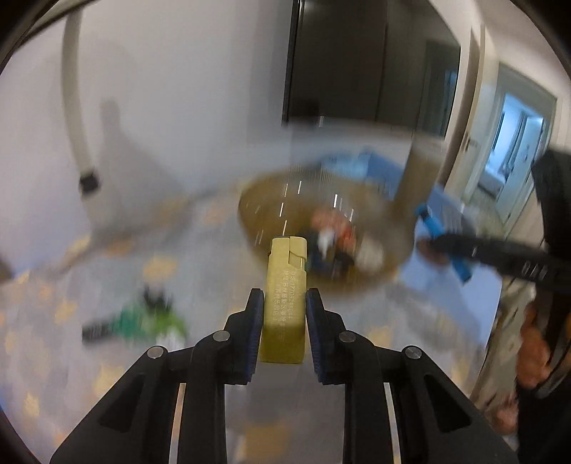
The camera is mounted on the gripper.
sensor-to-surface at (151,265) distance: 283 mm.
the surface at (157,274) distance from the yellow lighter at (286,303): 243 mm.
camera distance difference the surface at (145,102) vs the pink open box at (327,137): Pink open box not visible.
range to the surface at (138,364): 55 mm.
